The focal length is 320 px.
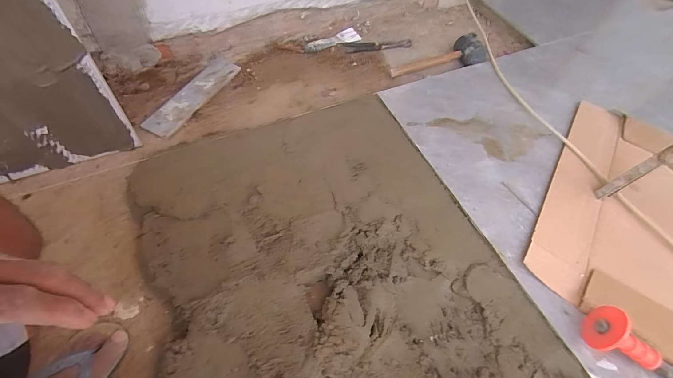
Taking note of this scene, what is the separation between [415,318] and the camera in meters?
0.58

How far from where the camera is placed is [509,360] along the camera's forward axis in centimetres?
54.6

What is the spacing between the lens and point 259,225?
0.65m

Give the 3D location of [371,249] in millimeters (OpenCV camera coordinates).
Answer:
(69, 119, 635)

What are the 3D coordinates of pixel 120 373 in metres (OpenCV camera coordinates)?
(-0.361, 0.309, 0.541)

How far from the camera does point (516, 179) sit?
0.74 metres

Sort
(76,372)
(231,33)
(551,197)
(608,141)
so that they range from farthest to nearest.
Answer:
1. (231,33)
2. (608,141)
3. (551,197)
4. (76,372)

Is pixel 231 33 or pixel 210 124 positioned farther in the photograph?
pixel 231 33

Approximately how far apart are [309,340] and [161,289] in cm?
27.8

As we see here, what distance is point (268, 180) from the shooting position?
70.4 centimetres

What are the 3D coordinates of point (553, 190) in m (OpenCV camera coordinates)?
(0.484, 0.004, 0.721)

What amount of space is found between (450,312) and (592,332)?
225 millimetres

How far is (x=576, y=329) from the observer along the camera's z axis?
22.38 inches

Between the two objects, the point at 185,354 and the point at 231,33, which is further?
the point at 231,33

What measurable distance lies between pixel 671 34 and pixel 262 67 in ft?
4.66

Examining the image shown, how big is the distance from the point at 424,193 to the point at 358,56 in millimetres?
529

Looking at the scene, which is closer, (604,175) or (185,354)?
(185,354)

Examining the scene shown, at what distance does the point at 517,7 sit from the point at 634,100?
0.48m

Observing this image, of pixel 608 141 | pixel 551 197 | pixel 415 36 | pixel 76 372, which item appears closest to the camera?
pixel 76 372

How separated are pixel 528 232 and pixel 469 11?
888 millimetres

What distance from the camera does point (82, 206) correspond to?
698mm

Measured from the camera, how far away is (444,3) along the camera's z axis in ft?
3.86

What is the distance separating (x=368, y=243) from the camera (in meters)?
0.64
